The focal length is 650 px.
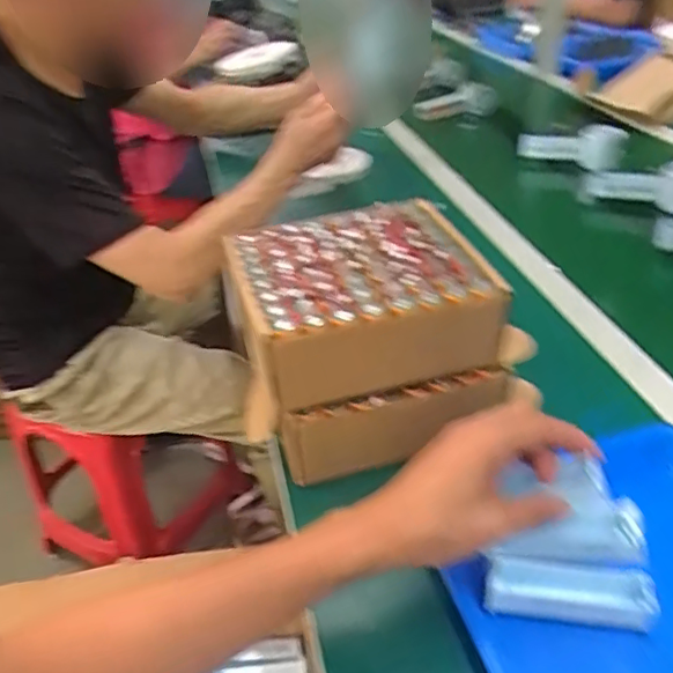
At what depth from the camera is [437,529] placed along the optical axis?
0.39 m

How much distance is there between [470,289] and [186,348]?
65.6cm

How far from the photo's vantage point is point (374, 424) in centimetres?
52.5

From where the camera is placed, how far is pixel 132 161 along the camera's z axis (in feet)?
6.00

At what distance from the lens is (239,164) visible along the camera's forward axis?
4.357 ft

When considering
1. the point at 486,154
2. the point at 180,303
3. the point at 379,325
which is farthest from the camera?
the point at 486,154

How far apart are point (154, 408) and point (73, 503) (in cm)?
52.9

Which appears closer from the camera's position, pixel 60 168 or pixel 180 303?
pixel 60 168

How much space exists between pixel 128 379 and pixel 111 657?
681 mm

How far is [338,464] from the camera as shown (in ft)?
1.78

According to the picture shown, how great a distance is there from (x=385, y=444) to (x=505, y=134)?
961 millimetres

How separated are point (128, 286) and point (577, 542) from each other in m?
0.70

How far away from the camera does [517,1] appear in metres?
1.98

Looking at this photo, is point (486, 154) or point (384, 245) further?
point (486, 154)

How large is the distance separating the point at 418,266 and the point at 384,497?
8.04 inches

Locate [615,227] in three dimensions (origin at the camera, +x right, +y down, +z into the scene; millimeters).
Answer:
(454, -178, 1060)

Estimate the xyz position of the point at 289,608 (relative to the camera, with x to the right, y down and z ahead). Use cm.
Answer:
(-2.9, 16.7, 39.9)

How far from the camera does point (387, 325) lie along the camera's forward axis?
48.9 cm

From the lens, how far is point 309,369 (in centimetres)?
49.2

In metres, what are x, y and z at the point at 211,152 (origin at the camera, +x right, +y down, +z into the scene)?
(-0.250, -0.367, 1.298)

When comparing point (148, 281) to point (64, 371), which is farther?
point (64, 371)

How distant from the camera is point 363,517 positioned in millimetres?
406

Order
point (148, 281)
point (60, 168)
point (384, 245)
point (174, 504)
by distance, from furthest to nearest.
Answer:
point (174, 504)
point (148, 281)
point (60, 168)
point (384, 245)
